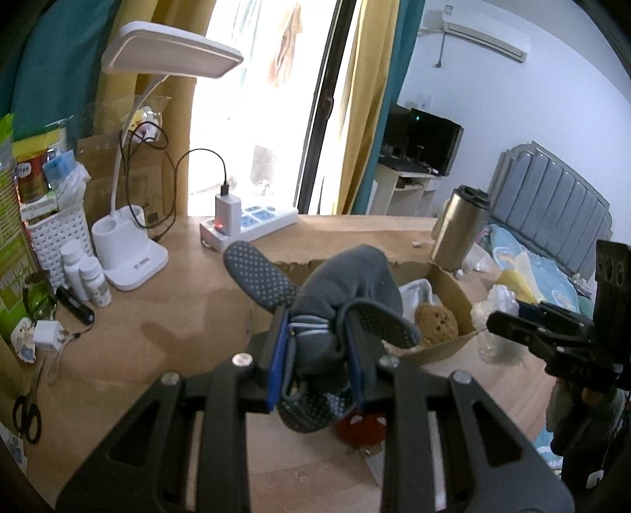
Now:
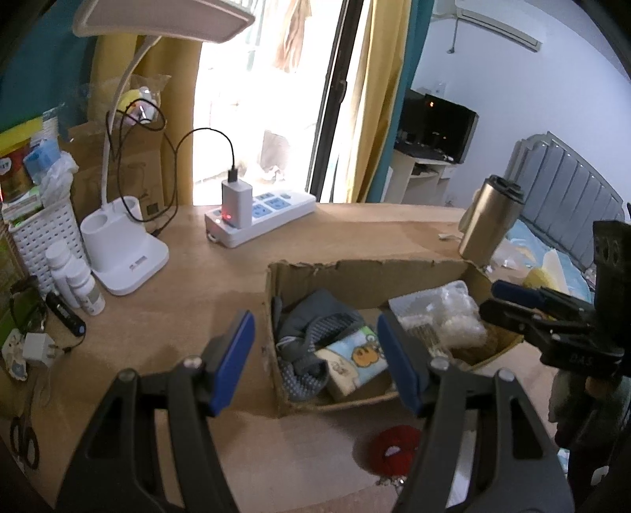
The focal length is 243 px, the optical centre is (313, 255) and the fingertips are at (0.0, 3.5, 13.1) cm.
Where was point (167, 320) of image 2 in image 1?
[167, 310]
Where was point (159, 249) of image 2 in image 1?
[159, 253]
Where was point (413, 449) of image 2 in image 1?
[374, 419]
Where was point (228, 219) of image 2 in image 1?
[220, 228]
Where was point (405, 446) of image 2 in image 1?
[366, 416]
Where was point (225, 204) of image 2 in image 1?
[218, 215]
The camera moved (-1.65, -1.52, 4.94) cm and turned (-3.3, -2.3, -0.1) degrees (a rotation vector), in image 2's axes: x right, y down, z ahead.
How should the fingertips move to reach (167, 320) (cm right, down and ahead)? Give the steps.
Match in image 1: (167, 310)
Lens distortion: significant, but it mostly cancels in the depth
With the camera's turn undone = (167, 310) rotated by (3.3, 2.3, 0.1) degrees = (181, 294)
Shift in y = 294 - 320 = -26 px
Pixels from centre = 294 - 255 = 39 px
Depth = (focal length * move down - pixels from centre * move ahead) / shift = (243 * (-1.52) - 39 * 4.94) / (-26) = (-369.36 - 192.66) / (-26) = -562.02 / (-26) = 21.6 cm
Right of the camera ≈ -15.4 cm
Down from the camera ≈ 6.9 cm
From the fingertips = (right, down, depth) - fingertips = (-15.4, 6.9, 21.6) - (0.0, 3.5, 13.1) = (-15.4, 3.4, 8.5) cm
Would the fingertips close on that exact spot? no
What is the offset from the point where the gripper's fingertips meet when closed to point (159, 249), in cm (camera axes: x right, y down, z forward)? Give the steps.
Match in image 1: (159, 253)
Lens distortion: too large to triangulate
Depth by eye ≈ 27.0 cm
Right of the camera ≈ -20.2 cm
Down from the camera ≈ -0.7 cm
From the fingertips = (right, down, depth) - fingertips = (-20.2, -0.7, 27.0) - (0.0, 3.5, 13.1) = (-20.2, -4.2, 13.9) cm
Would the fingertips close on that exact spot? no
